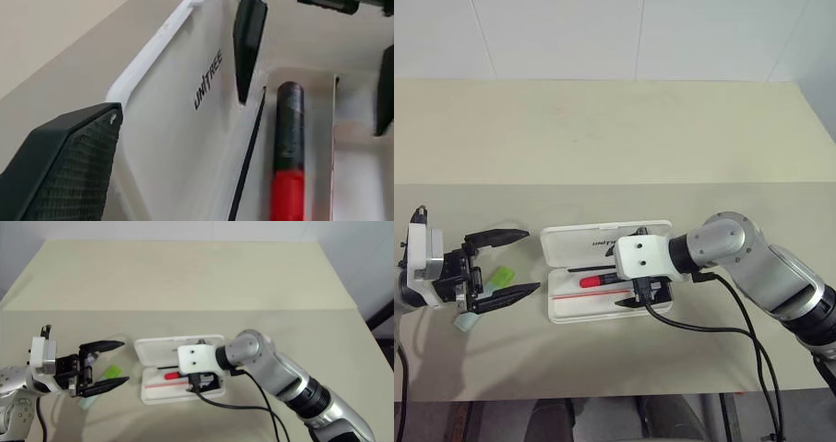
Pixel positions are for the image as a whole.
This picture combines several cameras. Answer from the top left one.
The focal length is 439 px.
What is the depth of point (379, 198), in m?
0.232
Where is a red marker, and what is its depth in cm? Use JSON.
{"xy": [287, 159], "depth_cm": 24.3}
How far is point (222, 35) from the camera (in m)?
0.234
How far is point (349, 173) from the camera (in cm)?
24.7
